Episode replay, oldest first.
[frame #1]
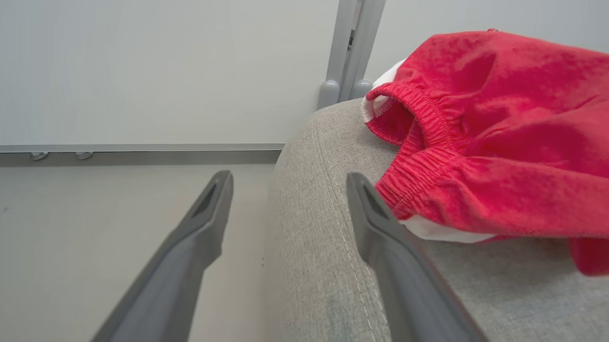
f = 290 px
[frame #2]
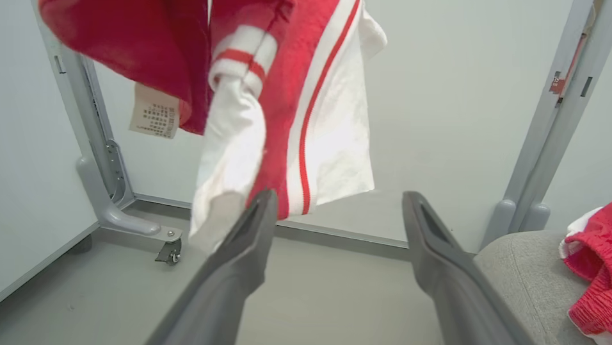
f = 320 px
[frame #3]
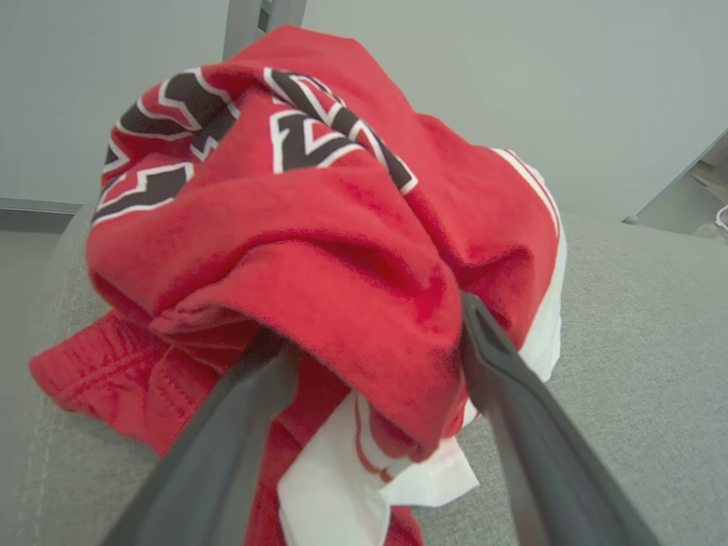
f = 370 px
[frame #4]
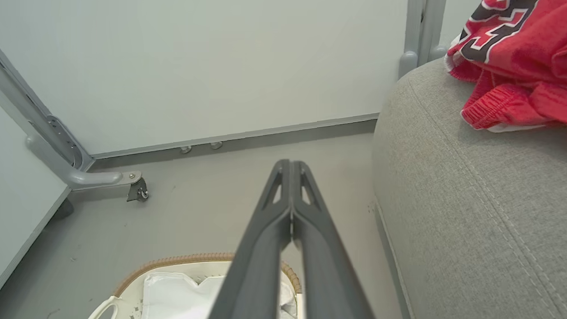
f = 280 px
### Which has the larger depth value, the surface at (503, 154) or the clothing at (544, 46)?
the surface at (503, 154)

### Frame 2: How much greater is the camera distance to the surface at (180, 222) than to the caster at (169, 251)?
about 17 centimetres

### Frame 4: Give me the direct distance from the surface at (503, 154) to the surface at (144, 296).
about 54 centimetres

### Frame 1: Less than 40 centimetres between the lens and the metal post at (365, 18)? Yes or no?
no

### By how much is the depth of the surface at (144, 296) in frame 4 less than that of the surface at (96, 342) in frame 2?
17 centimetres

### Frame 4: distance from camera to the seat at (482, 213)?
about 22 centimetres

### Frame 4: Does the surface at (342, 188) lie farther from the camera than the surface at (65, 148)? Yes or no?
no

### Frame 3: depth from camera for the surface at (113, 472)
about 14 centimetres

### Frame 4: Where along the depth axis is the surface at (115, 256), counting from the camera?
about 68 centimetres

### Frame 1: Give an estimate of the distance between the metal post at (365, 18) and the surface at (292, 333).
about 52 centimetres

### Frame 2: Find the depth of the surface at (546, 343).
about 25 centimetres

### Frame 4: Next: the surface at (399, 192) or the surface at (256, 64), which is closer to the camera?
the surface at (399, 192)

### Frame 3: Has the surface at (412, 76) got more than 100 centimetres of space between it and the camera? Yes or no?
no

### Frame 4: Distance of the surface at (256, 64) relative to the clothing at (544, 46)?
about 57 centimetres

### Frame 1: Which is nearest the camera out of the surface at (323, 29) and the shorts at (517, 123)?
the shorts at (517, 123)

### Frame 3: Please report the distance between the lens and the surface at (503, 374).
about 8 centimetres

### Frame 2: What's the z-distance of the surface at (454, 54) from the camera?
about 57 centimetres

